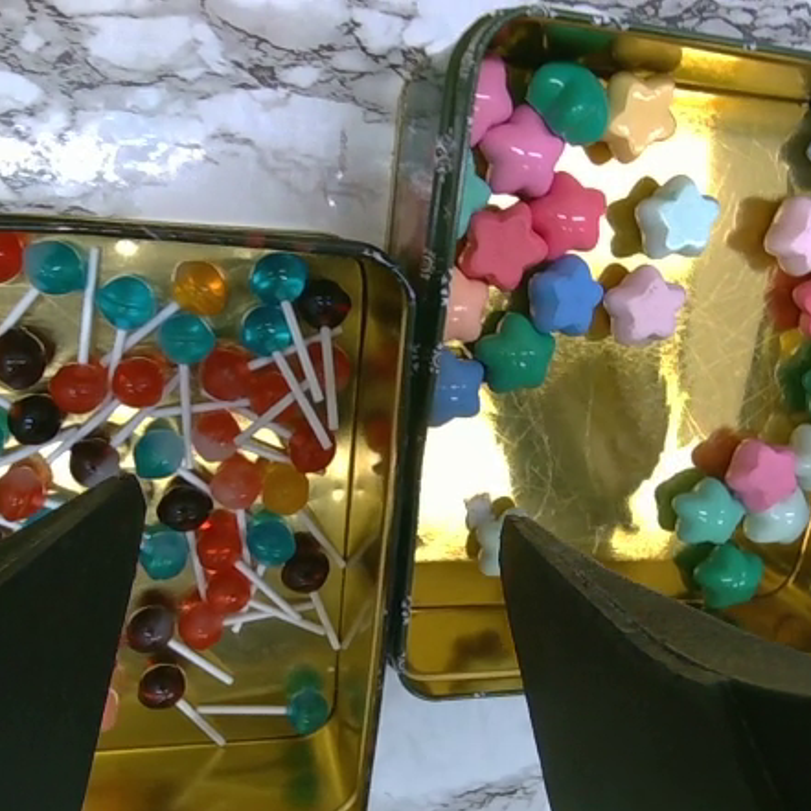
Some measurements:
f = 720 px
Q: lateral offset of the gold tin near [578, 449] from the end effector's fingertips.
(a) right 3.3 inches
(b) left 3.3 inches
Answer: a
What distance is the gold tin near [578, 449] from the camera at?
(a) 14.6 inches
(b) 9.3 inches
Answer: b
